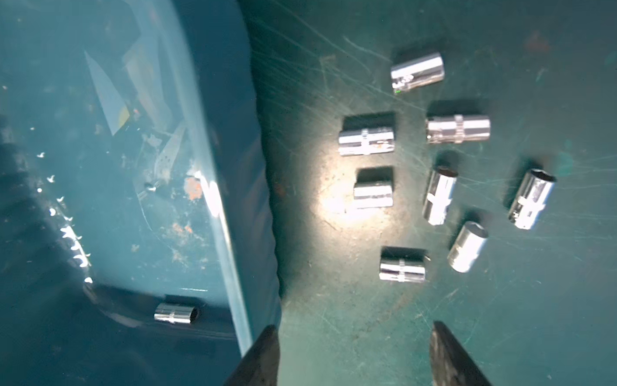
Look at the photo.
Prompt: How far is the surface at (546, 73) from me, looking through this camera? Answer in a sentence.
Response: The camera is 10.9cm from the surface at (546, 73).

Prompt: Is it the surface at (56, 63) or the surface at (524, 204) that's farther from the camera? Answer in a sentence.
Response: It would be the surface at (56, 63).

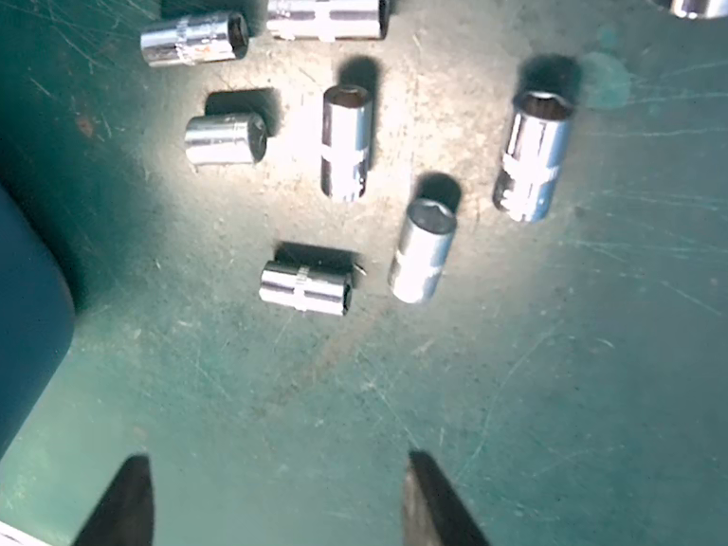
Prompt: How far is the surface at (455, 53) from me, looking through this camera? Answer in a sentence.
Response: The camera is 14.2cm from the surface at (455, 53).

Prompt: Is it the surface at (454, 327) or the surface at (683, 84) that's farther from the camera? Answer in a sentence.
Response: It would be the surface at (454, 327).

